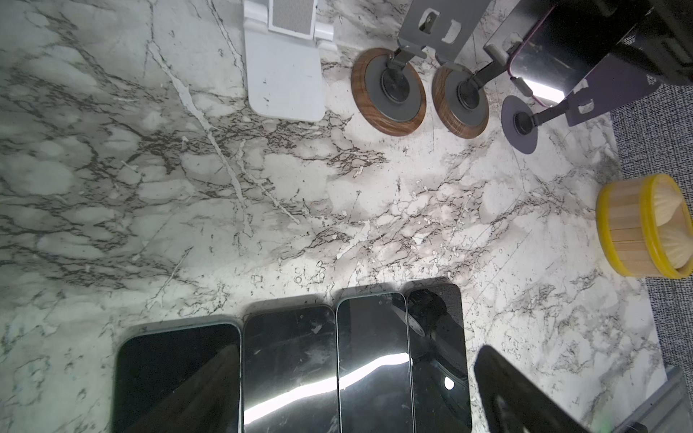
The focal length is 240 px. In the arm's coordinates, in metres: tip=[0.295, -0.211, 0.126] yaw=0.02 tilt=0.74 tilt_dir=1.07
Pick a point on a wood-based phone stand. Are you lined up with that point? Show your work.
Wood-based phone stand: at (459, 101)
Spot straight below the gripper: (296, 312)
Offset right in the picture ≈ 0.191 m
Offset up in the picture ≈ 0.221 m
Picture right, in the arm's axes = (cos(yaw), sin(yaw)) = (cos(0.02), sin(0.02)) = (1.000, 0.020)
Picture up, in the arm's axes = (-sin(yaw), cos(yaw)) = (-0.020, 1.000)
Move = offset right × picture right + offset up × picture up = 0.191 × (1.000, 0.020) + 0.221 × (-0.020, 1.000) = (0.187, 0.225) m
Target = tip + move = (0.295, -0.211) + (0.187, 0.225) = (0.482, 0.014) m
Length of the move = √(0.187² + 0.225²) = 0.293 m
Lined up (within 0.02 m)? 0.293 ≥ 0.02, so no
